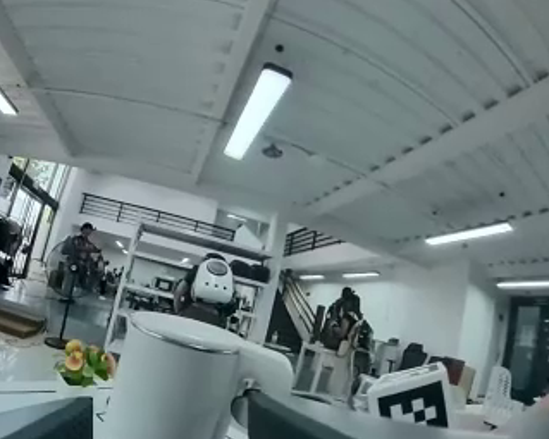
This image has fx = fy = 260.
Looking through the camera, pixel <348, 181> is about 352.3 centimeters away.
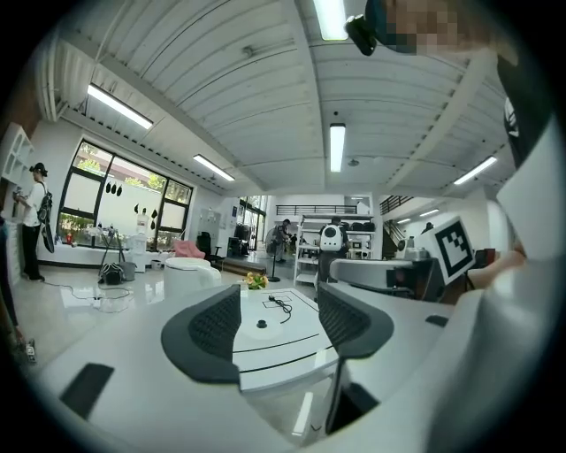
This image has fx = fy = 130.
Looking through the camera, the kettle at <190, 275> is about 28.3 centimeters away.
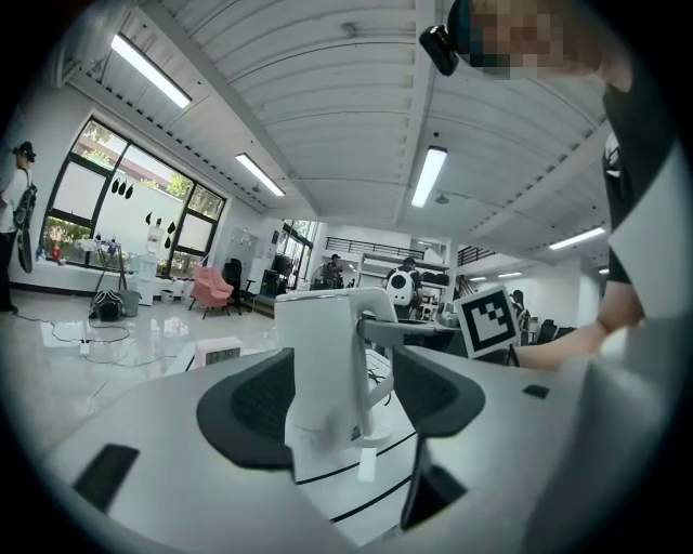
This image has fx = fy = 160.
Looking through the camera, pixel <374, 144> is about 171.3 centimeters away.
